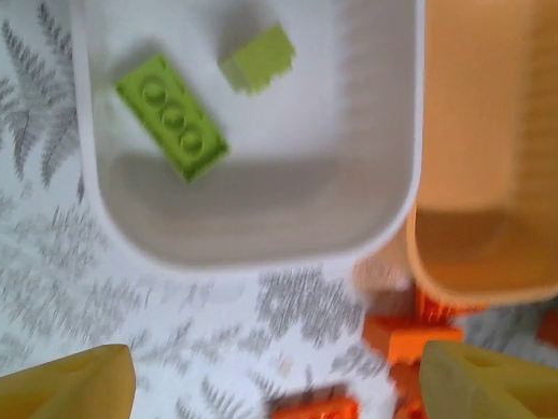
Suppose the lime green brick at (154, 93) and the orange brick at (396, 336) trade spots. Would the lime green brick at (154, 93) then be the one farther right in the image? Yes
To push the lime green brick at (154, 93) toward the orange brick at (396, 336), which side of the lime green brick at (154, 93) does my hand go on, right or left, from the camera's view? Left
